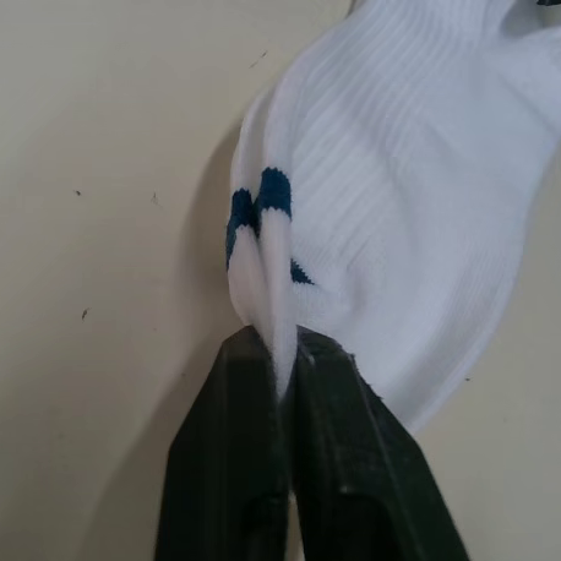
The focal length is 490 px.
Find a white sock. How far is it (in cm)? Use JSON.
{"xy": [409, 134], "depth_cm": 13.5}
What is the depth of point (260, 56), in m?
0.151
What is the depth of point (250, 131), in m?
0.125
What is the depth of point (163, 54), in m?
0.139
